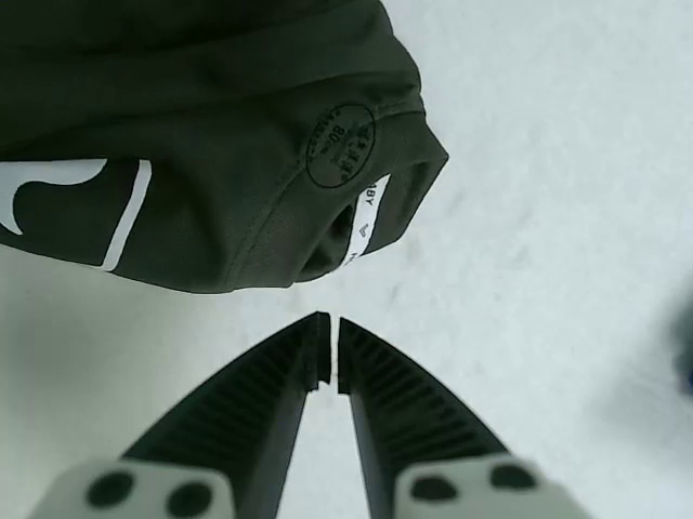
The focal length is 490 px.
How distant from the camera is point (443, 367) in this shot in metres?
0.213

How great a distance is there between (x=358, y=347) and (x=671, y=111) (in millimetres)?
157

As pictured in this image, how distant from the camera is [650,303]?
0.674 ft

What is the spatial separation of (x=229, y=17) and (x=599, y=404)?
0.704 ft

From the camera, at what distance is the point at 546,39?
18.1 centimetres

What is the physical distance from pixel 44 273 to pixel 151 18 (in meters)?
0.112

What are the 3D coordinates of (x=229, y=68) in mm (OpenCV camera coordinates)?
(-41, -61, 157)

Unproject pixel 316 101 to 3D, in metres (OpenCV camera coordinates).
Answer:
(-0.013, -0.051, 0.157)

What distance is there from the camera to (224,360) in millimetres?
213

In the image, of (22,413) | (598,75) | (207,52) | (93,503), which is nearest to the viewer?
(93,503)

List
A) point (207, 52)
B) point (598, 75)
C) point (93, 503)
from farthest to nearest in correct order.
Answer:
point (598, 75) > point (207, 52) > point (93, 503)

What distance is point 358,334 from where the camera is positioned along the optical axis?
0.129 meters

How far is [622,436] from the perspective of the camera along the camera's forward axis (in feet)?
0.724

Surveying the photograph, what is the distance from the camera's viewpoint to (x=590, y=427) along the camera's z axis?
22.0 cm

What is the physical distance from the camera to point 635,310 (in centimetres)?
20.6

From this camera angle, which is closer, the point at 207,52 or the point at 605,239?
the point at 207,52

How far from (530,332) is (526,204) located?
0.180ft

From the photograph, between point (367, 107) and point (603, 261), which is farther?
point (603, 261)

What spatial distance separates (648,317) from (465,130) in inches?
4.39

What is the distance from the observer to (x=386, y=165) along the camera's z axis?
0.533 ft

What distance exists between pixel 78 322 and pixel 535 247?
0.194 m

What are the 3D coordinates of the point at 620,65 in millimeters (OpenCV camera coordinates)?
(98, -73, 183)

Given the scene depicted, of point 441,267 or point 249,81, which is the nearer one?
point 249,81
